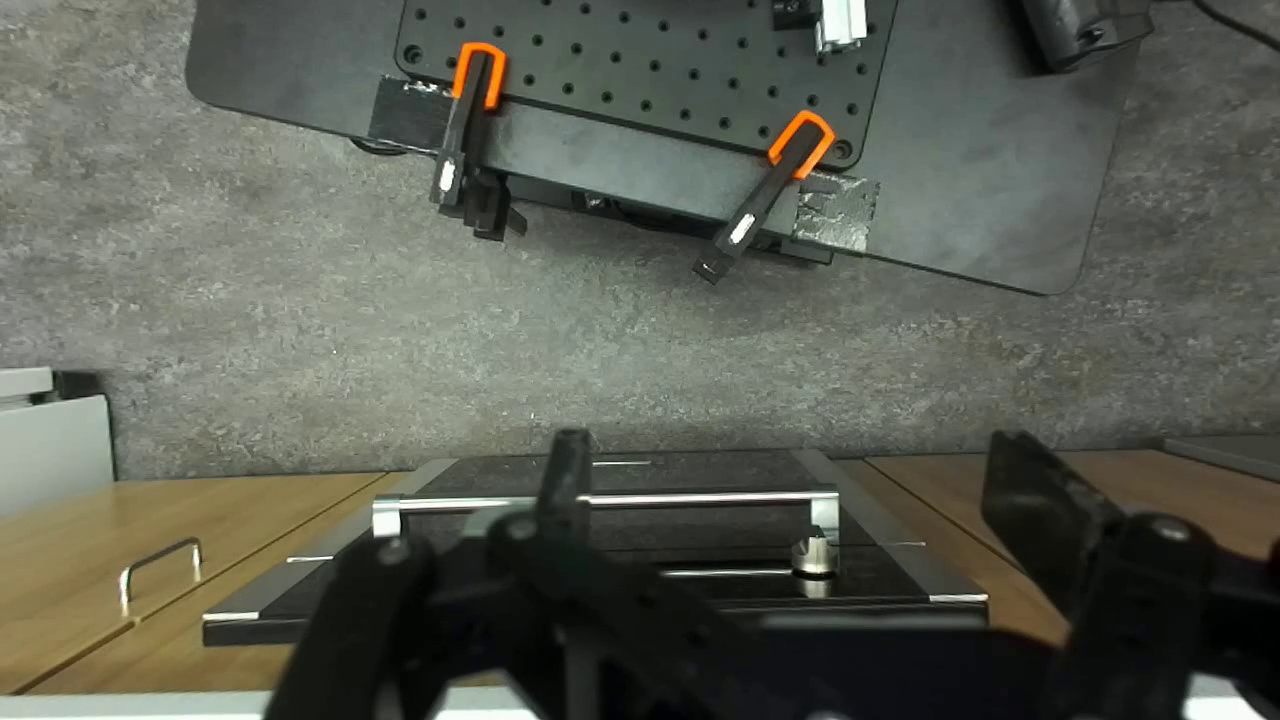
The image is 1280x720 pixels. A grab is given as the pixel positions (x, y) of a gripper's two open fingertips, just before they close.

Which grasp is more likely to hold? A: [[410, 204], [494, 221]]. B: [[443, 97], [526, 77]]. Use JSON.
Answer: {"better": "B", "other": "off_balance"}

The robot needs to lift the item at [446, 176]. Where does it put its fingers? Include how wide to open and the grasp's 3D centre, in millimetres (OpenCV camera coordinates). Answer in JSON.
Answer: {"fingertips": [[440, 126], [496, 140]], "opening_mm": 38, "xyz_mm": [-115, -150, 483]}

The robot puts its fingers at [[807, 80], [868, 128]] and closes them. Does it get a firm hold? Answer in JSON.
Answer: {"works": false, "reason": "misses"}

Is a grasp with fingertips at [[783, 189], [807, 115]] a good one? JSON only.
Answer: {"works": false, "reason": "finger_hits_object"}

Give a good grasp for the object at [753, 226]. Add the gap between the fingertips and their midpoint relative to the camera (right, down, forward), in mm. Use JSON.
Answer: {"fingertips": [[747, 173], [792, 208]], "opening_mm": 36, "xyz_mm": [81, -109, 469]}

